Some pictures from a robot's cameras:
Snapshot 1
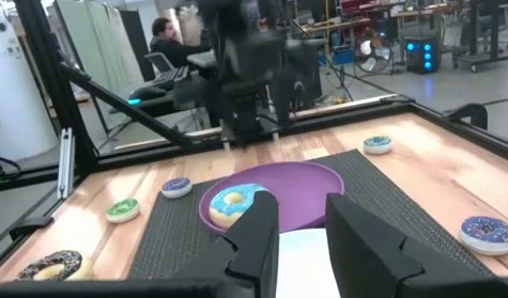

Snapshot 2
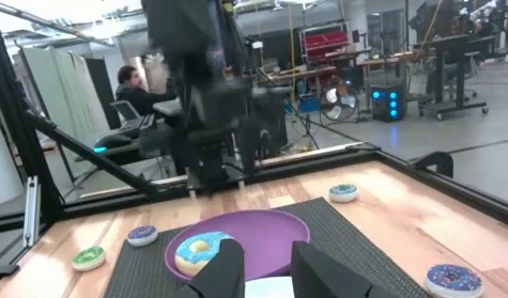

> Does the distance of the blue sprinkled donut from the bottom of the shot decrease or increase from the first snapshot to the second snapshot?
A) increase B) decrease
B) decrease
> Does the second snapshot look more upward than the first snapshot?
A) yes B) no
A) yes
